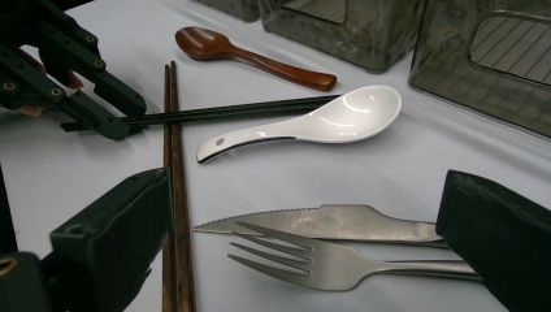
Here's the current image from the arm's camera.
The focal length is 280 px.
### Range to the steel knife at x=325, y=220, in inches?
Close to 5.8 in.

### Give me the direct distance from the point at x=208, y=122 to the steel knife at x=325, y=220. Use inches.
That's roughly 4.7 in.

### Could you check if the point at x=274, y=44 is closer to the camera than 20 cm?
No

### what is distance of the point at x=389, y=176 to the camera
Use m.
0.161 m.

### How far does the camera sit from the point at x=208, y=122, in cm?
It's 21.7 cm away.

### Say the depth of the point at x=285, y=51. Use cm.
That's 26.7 cm.

